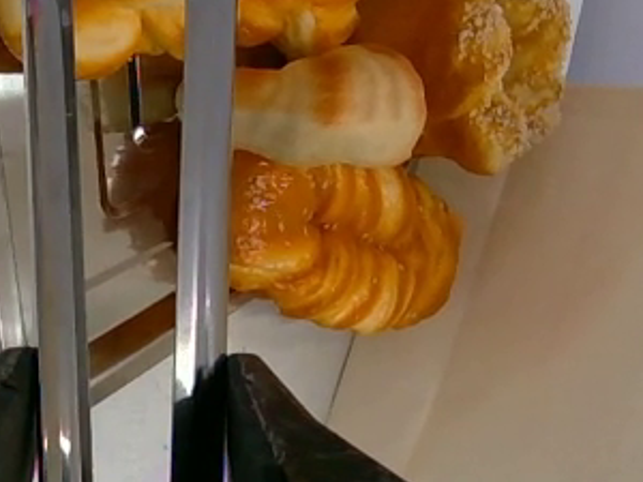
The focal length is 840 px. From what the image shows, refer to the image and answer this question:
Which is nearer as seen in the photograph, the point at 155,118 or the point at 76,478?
the point at 76,478

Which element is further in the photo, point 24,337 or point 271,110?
point 271,110

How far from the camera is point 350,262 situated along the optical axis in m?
0.39

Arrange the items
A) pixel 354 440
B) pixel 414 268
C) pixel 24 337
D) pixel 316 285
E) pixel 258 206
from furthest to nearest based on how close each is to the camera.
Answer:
1. pixel 354 440
2. pixel 414 268
3. pixel 316 285
4. pixel 258 206
5. pixel 24 337

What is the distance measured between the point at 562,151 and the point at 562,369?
0.13 meters

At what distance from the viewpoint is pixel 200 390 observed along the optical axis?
0.443 ft

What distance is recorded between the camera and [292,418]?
10.9 centimetres

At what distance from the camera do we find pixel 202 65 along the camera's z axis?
14.3cm

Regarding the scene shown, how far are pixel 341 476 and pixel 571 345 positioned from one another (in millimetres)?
435

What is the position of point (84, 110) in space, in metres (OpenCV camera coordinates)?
(-0.083, -0.046, 0.290)

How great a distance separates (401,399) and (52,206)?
0.41 meters

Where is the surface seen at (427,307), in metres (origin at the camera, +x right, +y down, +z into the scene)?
(0.057, 0.037, 0.484)

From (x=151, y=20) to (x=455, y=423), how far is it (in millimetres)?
331

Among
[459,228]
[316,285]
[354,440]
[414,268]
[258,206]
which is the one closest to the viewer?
[258,206]

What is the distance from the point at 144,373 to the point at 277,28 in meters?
0.15

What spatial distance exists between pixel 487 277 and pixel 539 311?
0.118 feet

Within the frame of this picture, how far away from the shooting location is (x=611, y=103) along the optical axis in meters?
0.52

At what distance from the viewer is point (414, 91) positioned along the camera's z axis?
1.117 feet

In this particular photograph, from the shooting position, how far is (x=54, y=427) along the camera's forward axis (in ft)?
0.44

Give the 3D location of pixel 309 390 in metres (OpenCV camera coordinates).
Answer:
(-0.008, 0.089, 0.503)

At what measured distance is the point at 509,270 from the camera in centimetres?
52.5

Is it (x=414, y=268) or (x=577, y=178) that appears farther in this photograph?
(x=577, y=178)

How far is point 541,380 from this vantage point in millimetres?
505
